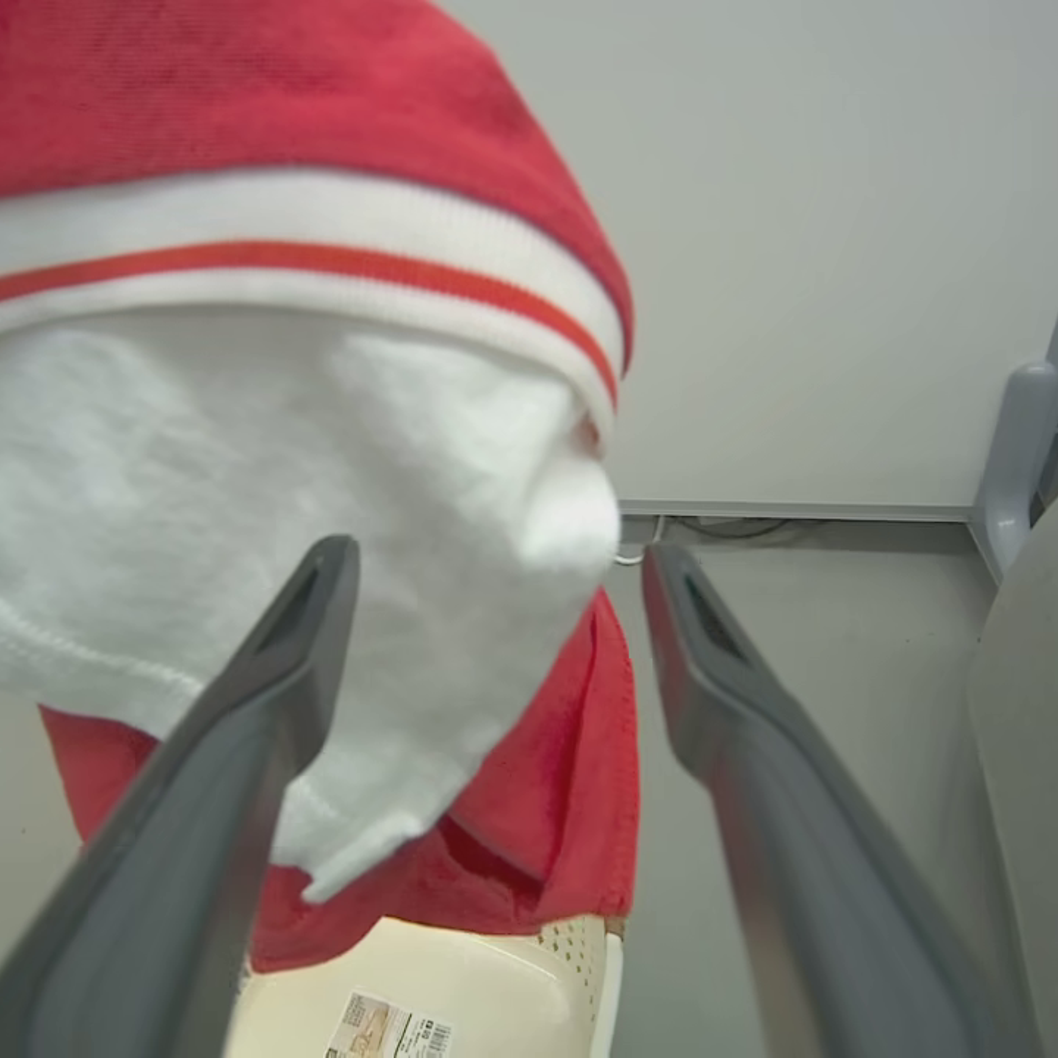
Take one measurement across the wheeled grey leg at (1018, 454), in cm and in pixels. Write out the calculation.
Physical size ≈ 20.1 cm
Endpoints: (988, 566), (1044, 362)
Size in the image = √((1044 − 988)² + (566 − 362)²) = 212 px
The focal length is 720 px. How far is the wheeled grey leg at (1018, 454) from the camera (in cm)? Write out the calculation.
Distance = focal length × physical size / size in the image = 720 × 20.1 / 212 = 68.3 cm
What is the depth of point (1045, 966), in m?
0.346
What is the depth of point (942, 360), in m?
0.648
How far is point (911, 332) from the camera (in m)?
0.639
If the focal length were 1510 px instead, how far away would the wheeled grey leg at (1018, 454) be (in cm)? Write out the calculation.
Distance = focal length × physical size / size in the image = 1510 × 20.1 / 212 = 143.2 cm
